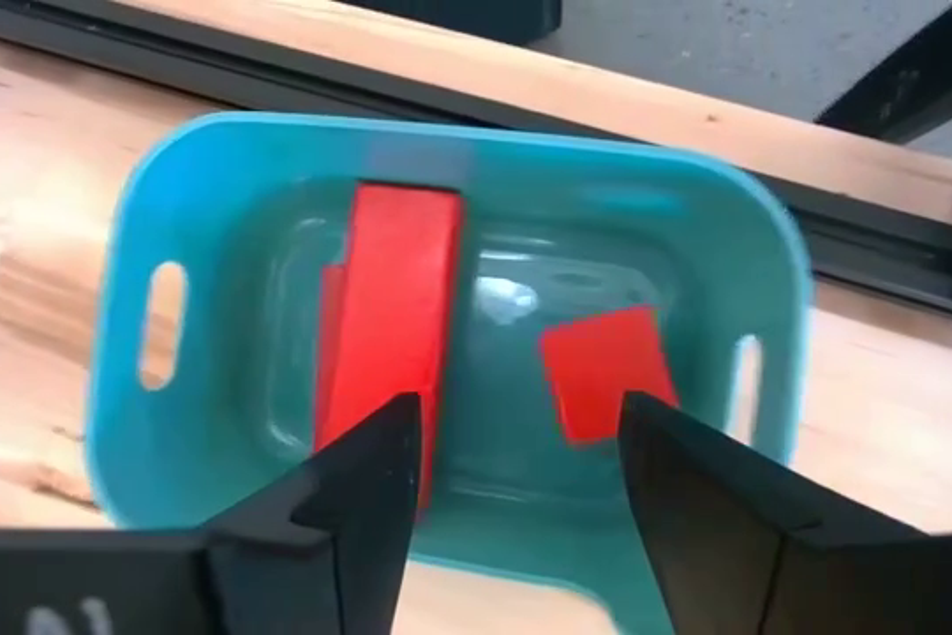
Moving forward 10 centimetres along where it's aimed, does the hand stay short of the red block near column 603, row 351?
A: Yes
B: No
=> B
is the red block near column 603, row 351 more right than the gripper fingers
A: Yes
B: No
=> A
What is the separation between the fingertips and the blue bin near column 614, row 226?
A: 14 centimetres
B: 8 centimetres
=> B
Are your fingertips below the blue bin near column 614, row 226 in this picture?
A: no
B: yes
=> B
